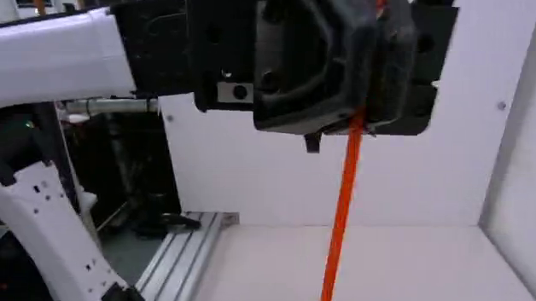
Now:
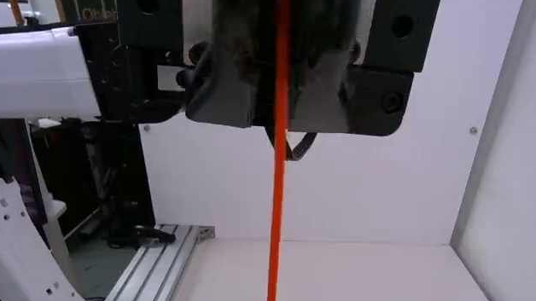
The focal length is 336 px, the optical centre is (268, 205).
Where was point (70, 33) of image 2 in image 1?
[107, 13]
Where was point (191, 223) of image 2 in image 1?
[216, 210]
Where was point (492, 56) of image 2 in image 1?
[521, 24]
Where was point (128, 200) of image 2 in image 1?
[154, 193]
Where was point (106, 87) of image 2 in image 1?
[138, 61]
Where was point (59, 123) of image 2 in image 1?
[88, 118]
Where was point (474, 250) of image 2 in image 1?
[504, 229]
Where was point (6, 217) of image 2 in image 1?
[47, 198]
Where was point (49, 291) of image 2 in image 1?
[88, 267]
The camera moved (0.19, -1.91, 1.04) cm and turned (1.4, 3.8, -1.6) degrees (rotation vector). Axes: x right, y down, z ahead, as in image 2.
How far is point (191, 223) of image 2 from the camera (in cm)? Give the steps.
In image 1: (216, 210)
Lens distortion: small
Without the rotation = (216, 210) rotated by (-1.4, -3.8, 1.6) degrees = (193, 217)
Parallax in y = 217 - 223 = -6 px, too small to triangulate
Estimated depth: about 88.6 cm
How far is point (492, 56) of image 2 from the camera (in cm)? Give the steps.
In image 1: (521, 24)
Lens distortion: small
Without the rotation = (521, 24) rotated by (-1.4, -3.8, 1.6) degrees = (489, 49)
Parallax in y = 49 - 56 = -7 px, too small to triangulate
Estimated depth: about 66.2 cm
